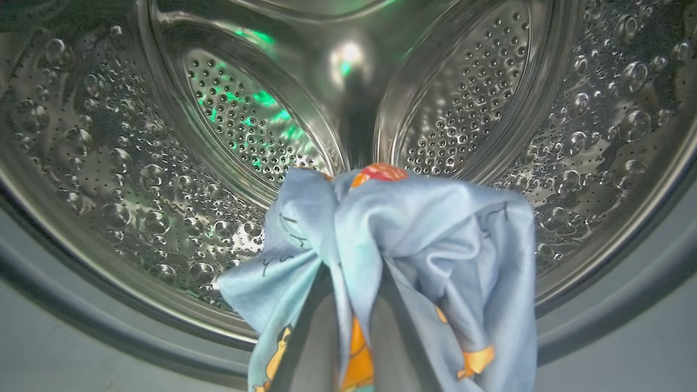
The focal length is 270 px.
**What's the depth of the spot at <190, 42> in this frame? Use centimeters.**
29.4

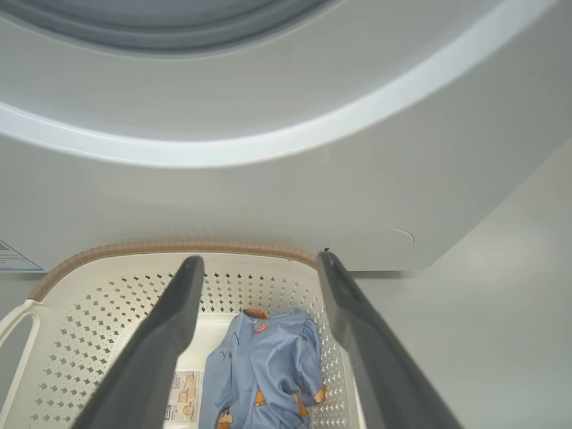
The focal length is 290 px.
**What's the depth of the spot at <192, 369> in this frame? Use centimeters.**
32.0

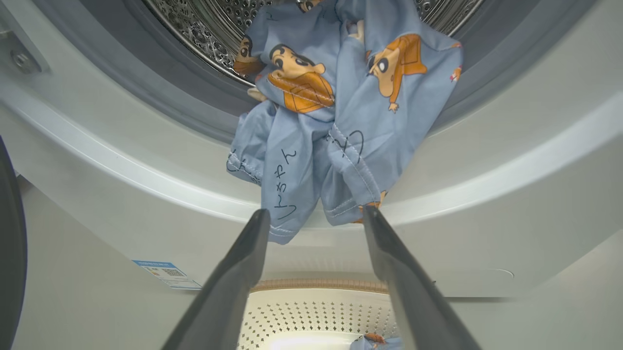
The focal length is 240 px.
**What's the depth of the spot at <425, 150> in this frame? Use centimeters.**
20.9

